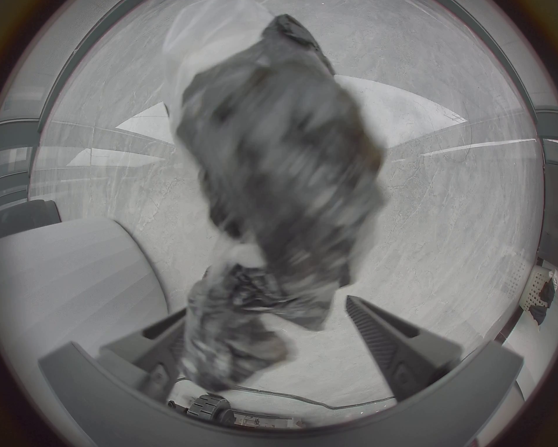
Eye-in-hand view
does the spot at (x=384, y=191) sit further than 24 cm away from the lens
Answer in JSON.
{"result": false}
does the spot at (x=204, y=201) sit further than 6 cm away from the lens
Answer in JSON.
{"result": true}
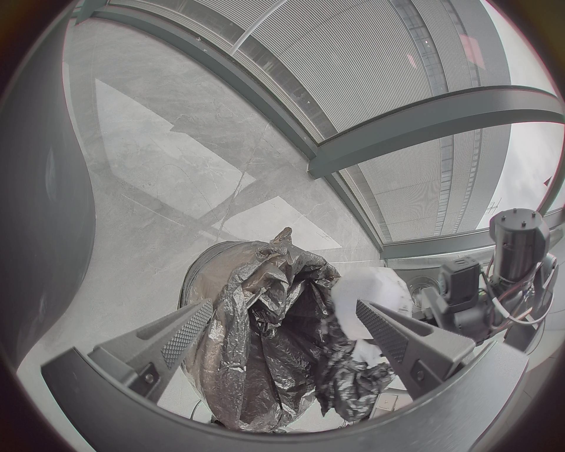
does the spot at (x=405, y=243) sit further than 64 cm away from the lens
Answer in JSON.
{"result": true}
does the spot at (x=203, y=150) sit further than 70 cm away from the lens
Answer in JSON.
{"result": false}
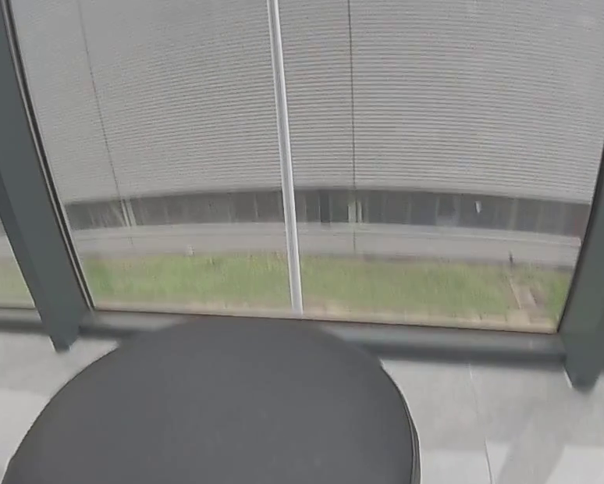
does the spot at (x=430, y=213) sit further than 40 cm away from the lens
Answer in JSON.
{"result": true}
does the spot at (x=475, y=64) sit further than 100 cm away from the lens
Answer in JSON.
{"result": false}
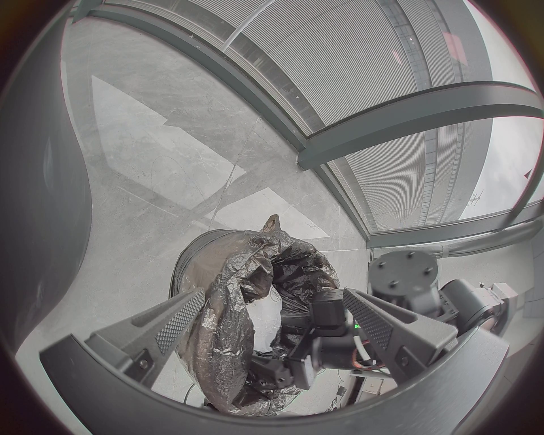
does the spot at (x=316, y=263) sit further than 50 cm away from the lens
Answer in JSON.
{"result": false}
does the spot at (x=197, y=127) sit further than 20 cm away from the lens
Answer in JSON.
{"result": true}
